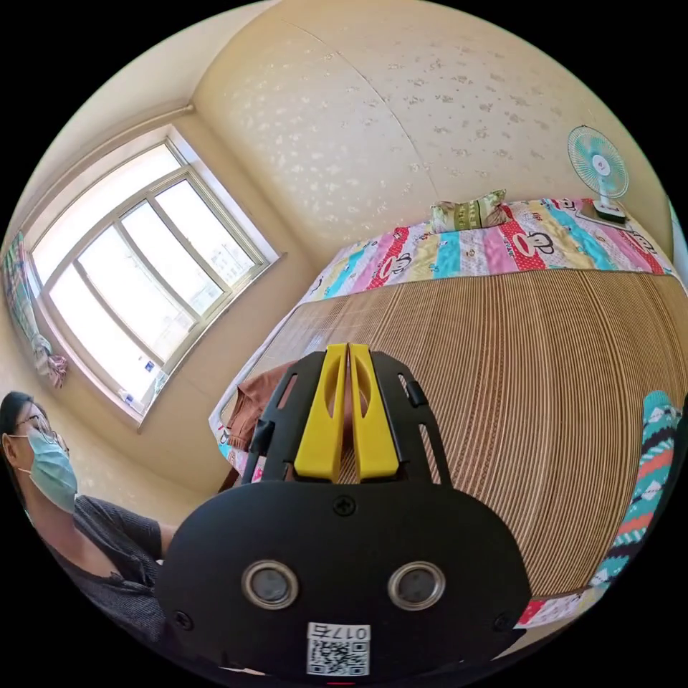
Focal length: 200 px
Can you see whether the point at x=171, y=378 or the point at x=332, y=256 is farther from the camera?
point at x=332, y=256
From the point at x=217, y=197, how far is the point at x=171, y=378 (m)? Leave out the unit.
1.65
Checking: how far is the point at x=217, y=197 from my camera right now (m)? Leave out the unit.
1.34
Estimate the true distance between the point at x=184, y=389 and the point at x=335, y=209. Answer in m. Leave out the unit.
1.80
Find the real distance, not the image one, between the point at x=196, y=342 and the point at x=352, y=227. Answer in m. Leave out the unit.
1.49
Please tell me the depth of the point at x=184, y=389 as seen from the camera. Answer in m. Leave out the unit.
1.21
